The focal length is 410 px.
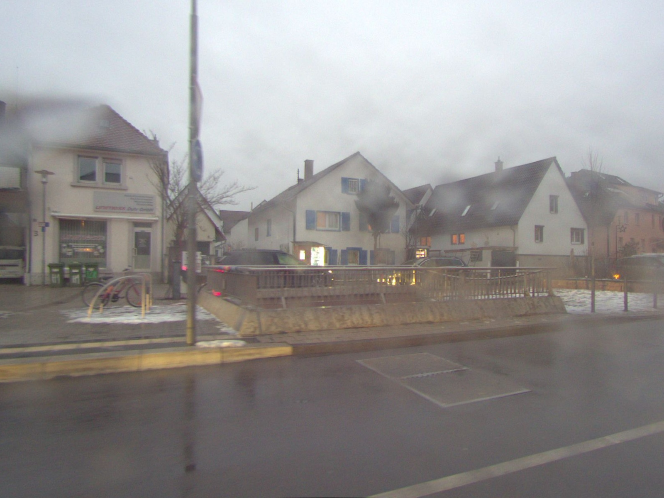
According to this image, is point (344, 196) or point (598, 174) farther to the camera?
point (344, 196)

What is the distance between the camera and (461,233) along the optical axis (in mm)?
36769

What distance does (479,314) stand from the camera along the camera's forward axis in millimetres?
8562

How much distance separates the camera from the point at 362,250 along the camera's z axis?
26694 mm

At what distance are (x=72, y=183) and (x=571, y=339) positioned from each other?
2092 cm

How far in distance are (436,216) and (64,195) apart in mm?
31416

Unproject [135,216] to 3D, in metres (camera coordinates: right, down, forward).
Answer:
(-9.73, -1.53, 20.15)

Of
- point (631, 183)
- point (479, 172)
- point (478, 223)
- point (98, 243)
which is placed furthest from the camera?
point (631, 183)

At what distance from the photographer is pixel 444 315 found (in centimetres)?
817

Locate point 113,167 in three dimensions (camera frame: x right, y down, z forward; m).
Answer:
(-12.46, -4.46, 23.24)

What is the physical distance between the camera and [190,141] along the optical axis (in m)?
5.77

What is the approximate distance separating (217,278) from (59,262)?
1216 centimetres

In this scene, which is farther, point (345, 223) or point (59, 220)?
point (345, 223)

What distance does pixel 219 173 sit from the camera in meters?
15.1

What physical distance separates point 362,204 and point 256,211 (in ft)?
38.7

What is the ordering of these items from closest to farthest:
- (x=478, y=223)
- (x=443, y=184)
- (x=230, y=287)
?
(x=230, y=287) < (x=478, y=223) < (x=443, y=184)

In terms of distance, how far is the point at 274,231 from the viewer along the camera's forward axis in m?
28.7

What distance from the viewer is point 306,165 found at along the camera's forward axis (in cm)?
3068

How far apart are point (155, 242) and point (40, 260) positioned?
4807 mm

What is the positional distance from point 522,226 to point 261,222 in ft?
67.0

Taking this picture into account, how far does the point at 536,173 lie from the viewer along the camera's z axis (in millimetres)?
33422

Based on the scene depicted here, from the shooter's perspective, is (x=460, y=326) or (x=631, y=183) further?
(x=631, y=183)

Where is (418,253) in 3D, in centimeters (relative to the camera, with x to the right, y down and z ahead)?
(585, 30, 2747)
